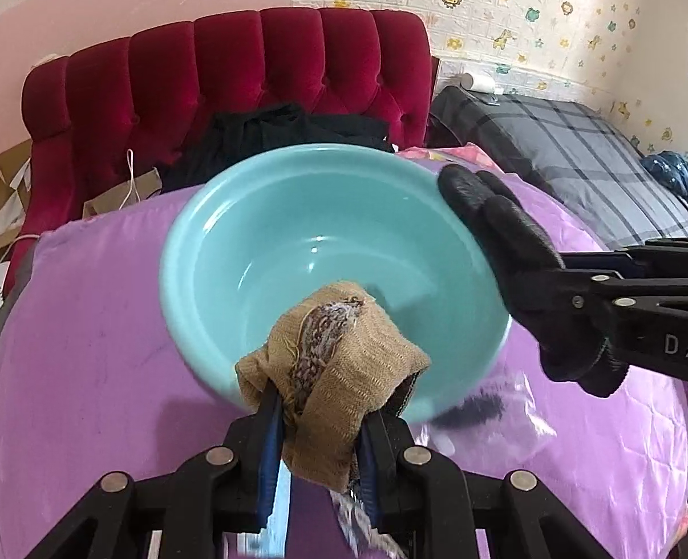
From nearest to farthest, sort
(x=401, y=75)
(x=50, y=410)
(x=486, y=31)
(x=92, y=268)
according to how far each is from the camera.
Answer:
(x=50, y=410) → (x=92, y=268) → (x=401, y=75) → (x=486, y=31)

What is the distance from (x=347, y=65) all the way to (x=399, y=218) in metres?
0.781

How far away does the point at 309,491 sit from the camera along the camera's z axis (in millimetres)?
233

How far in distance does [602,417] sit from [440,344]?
216 mm

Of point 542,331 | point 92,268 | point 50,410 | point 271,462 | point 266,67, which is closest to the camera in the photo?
point 271,462

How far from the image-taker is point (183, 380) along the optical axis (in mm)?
271

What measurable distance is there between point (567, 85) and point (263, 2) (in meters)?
1.512

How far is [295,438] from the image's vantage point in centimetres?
9.8

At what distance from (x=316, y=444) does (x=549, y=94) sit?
189.4 cm

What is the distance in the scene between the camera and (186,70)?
73.7cm

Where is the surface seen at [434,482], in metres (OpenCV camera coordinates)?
(0.021, 0.044, 0.066)

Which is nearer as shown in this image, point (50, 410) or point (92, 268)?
point (50, 410)

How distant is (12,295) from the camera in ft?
0.909

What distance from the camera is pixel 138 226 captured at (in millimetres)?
362

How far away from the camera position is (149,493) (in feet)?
0.200

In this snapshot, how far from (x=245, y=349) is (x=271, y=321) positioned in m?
0.037

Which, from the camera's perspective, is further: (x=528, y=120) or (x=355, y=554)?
(x=528, y=120)

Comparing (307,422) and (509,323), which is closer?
(307,422)

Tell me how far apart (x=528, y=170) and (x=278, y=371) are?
1097 mm

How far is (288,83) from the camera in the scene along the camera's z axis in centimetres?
86.8

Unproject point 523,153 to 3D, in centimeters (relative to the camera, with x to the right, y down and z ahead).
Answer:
(58.0, -40.5, 96.9)

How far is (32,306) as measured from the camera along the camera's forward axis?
27.4 cm

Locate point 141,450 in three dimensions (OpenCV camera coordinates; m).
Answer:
(-0.163, 0.138, 0.226)
